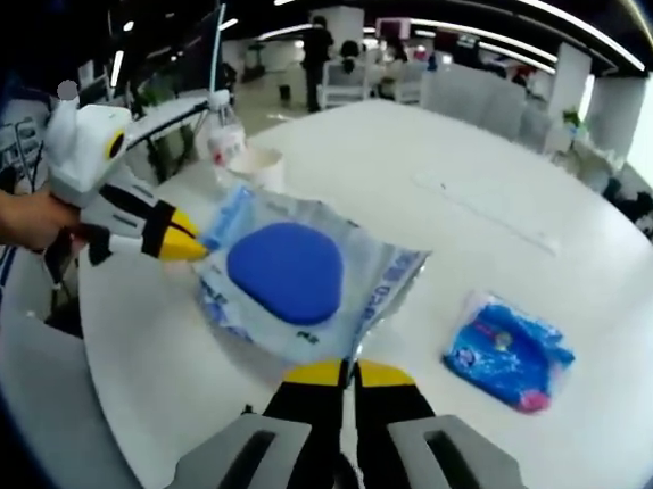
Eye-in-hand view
(1) What depth does the camera see the small blue pouch seen at (505, 349) at? Give it in centimeters.
Solution: 16.5
(2) Which is closer: point (181, 286), point (361, 67)?
Solution: point (181, 286)
(3) Find the distance between point (422, 403) and the camera. Give it in centimeters.
Solution: 6.6
(4) Depth reading at point (497, 232)? Give it in centimeters.
Solution: 29.6
